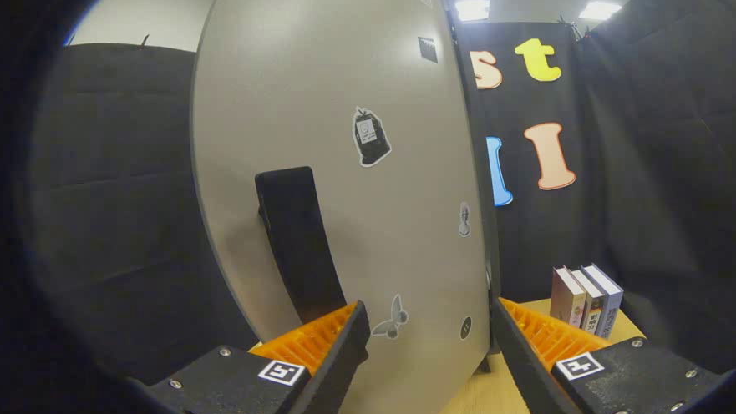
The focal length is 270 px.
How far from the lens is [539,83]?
2.756 feet

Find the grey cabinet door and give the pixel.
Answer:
[341, 127]

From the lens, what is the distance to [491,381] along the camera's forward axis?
1.513 feet

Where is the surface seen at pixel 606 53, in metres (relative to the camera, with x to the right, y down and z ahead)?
(0.908, -0.711, 0.604)

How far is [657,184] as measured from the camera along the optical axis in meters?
0.529

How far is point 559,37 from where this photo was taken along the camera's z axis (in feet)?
2.552

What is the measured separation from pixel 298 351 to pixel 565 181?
3.570 ft

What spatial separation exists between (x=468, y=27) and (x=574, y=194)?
961 millimetres

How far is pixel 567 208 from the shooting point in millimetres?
845

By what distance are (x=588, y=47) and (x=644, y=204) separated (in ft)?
2.681

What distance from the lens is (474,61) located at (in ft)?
3.017

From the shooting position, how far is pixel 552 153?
33.47 inches

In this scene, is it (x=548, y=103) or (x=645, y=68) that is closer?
(x=645, y=68)

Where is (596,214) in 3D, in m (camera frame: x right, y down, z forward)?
(0.885, 0.051, 0.802)

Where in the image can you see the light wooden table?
(475,411)

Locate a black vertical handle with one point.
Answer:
[298,244]

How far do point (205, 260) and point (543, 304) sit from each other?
1292mm

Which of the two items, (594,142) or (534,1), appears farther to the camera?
(534,1)

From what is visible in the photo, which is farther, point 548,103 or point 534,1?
point 534,1

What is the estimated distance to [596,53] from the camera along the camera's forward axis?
2.150ft
